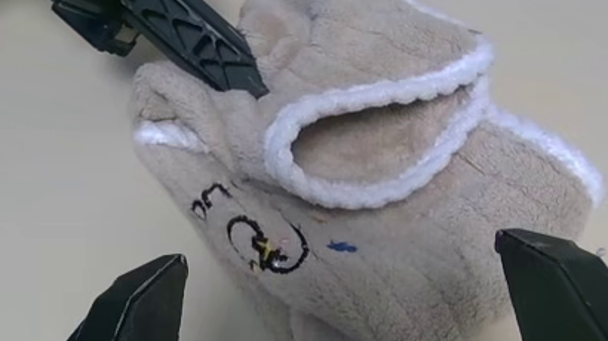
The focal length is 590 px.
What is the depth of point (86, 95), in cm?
27.3
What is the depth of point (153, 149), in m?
0.24
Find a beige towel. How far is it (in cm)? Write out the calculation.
Pixel: (353, 191)
Opposite edges: (224, 261), (487, 78)
Size in pixels = √((487 − 224)² + (261 − 78)²) = 320 px
Actual size ≈ 12.1 cm
Depth = focal length × actual size ÷ size in pixels = 590 × 12.1 ÷ 320 = 22.3 cm
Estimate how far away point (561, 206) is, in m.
0.21
